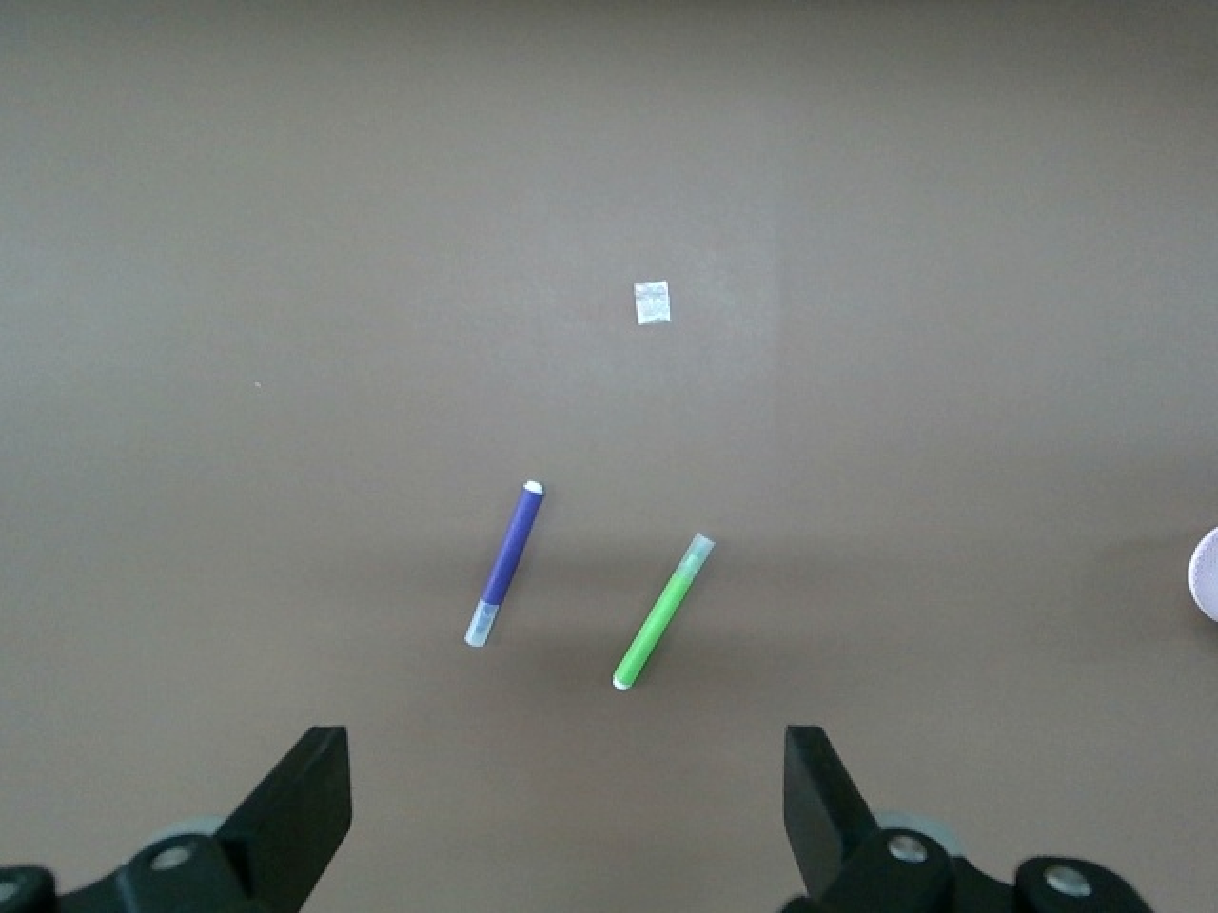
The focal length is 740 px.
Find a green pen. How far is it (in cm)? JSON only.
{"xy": [663, 613], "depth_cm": 54.3}
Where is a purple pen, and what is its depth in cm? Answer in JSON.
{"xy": [503, 563], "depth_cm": 54.9}
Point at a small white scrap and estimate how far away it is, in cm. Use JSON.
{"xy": [649, 303], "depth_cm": 53.4}
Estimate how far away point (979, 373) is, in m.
0.53
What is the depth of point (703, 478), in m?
0.54
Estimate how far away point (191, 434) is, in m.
0.55
